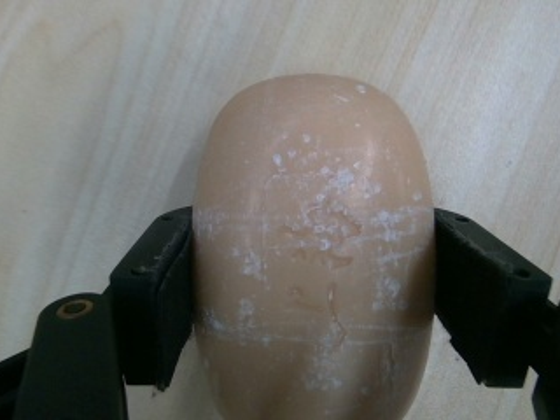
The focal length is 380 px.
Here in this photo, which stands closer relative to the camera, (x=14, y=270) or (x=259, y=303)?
(x=259, y=303)

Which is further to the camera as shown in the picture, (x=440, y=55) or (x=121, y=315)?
(x=440, y=55)

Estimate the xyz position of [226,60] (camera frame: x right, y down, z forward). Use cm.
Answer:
(-1.6, -4.5, 11.4)

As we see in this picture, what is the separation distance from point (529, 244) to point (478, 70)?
0.055m

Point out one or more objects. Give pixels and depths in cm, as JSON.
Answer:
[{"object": "counter", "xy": [11, 114], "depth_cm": 11.4}]

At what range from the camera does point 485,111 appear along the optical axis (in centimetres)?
11.5

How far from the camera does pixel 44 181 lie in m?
0.114

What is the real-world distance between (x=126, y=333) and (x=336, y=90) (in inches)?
2.53

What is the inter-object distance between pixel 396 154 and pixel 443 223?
0.021m

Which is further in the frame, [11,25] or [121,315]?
[11,25]

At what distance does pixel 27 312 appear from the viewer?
11.4 centimetres

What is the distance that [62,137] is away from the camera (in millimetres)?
114

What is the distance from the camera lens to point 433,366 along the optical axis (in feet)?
0.378

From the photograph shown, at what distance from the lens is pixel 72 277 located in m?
0.114

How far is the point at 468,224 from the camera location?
86 mm

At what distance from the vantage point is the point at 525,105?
11.5cm

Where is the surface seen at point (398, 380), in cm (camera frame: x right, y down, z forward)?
(2.4, 3.5, 7.8)

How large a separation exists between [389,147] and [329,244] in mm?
24
